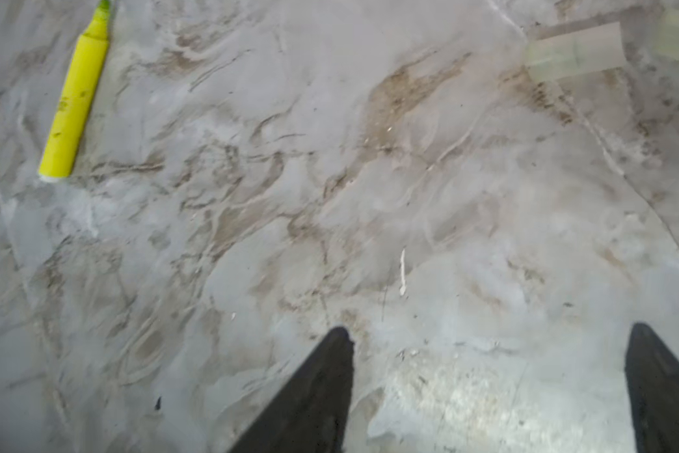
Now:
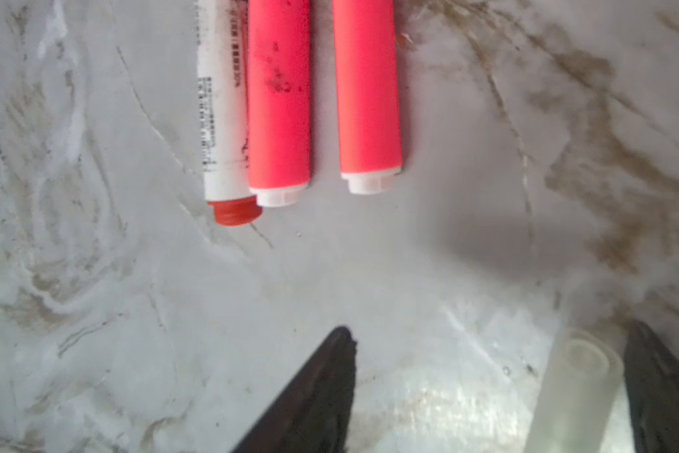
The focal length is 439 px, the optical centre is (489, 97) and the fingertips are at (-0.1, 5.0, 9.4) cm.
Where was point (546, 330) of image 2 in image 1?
out of view
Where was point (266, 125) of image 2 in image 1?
out of view
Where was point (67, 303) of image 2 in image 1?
[204, 51]
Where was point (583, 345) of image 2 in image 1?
[570, 3]
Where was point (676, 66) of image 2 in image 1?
out of view
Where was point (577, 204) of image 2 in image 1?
out of view
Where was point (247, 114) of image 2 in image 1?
out of view
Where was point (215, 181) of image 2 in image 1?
out of view
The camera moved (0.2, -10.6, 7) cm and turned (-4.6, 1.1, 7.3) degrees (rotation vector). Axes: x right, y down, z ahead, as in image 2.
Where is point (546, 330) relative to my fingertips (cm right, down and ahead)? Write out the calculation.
In image 1: out of view, so can't triangulate
Estimated depth ≈ 10.5 cm
Right of the camera ≈ 1.4 cm
Down from the camera ≈ 5.2 cm
Offset = (right, down, depth) − fingertips = (1.4, 5.2, 10.5) − (-0.1, 5.0, 9.4) = (1.5, 0.2, 1.1) cm
Between the fingers? maybe
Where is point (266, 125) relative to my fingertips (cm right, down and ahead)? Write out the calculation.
In image 1: out of view, so can't triangulate
Estimated depth ≈ 12.0 cm
Right of the camera = (x − centre x) × depth ÷ focal length = (266 − 489) × 12.0 ÷ 439 = -6.1 cm
Down from the camera = (y − centre y) × depth ÷ focal length = (125 − 97) × 12.0 ÷ 439 = 0.8 cm
Offset = (right, down, depth) − fingertips = (-6.1, 0.8, 12.0) − (-0.1, 5.0, 9.4) = (-6.0, -4.2, 2.6) cm
Between the fingers? no
